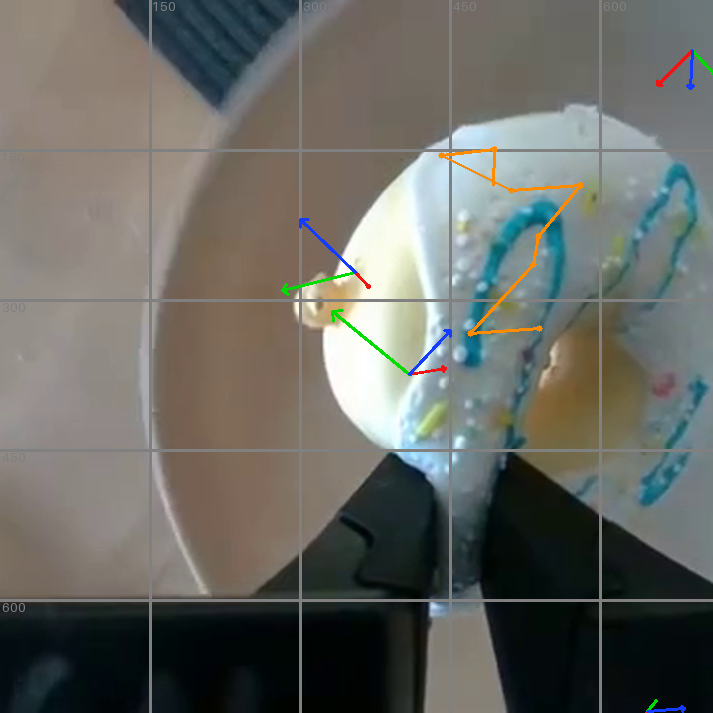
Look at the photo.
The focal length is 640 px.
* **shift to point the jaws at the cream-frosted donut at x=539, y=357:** right: 9mm, up: 25mm
